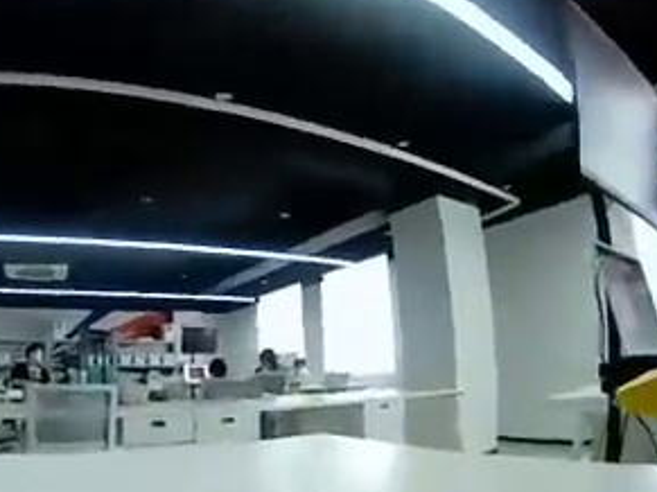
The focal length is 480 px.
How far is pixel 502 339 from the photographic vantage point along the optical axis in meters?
5.213

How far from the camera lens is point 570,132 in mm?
3815

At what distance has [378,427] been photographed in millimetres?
2944

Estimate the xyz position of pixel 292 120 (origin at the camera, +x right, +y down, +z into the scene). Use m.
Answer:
(-0.218, -0.878, 3.264)

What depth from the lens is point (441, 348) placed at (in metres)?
4.208

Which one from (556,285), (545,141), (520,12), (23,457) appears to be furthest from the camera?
(556,285)

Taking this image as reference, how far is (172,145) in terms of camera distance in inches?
133.13

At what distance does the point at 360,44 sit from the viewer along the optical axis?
2.707 m

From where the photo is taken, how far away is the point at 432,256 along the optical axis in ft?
14.563

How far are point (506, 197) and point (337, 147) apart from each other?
2090 millimetres

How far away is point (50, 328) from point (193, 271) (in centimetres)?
183.6

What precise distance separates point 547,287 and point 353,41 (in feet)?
11.431

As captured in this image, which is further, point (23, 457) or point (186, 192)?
point (186, 192)

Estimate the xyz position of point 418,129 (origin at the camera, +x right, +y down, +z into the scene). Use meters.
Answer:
(0.751, -0.925, 3.687)

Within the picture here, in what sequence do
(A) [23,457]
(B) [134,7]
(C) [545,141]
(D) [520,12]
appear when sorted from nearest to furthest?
(A) [23,457], (B) [134,7], (D) [520,12], (C) [545,141]

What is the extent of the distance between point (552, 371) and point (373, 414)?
271.5cm

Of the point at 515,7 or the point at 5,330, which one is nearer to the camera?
the point at 515,7

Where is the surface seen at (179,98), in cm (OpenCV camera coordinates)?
(-87.0, -94.5, 276.8)

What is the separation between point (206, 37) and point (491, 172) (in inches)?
119.84

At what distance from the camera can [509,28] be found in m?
2.296

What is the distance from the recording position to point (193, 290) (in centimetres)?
546.1

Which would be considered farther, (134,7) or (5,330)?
(5,330)

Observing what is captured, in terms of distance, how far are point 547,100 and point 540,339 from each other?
2581mm
